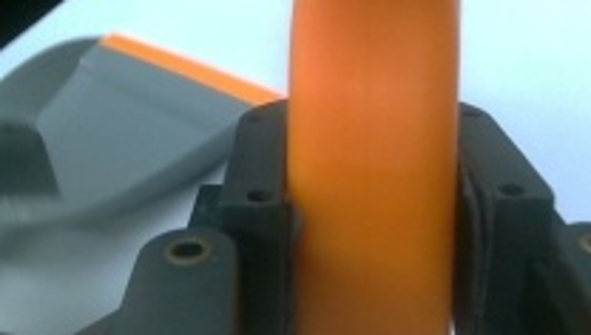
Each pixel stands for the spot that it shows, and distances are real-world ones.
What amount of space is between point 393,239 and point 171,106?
29.3 centimetres

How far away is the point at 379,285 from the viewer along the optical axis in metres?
0.084

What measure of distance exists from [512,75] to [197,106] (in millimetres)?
170

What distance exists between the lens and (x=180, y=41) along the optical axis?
0.412m

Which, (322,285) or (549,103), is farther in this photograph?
(549,103)

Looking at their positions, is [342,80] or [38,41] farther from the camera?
[38,41]

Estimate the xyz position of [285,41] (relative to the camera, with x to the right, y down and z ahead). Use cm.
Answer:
(-0.6, -7.8, 37.4)

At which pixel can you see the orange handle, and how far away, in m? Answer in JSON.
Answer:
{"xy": [370, 126], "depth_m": 0.079}

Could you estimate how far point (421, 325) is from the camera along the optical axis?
8.6 centimetres

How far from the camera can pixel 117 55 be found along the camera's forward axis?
0.409m

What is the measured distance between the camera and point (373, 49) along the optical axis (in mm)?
77

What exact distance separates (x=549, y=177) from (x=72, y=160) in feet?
0.844

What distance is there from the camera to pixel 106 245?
310 mm

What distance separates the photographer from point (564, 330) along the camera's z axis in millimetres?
68

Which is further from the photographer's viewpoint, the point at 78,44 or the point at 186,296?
the point at 78,44

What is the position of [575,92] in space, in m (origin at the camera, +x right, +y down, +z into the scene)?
(0.128, -0.035, 0.279)

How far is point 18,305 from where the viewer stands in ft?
0.994
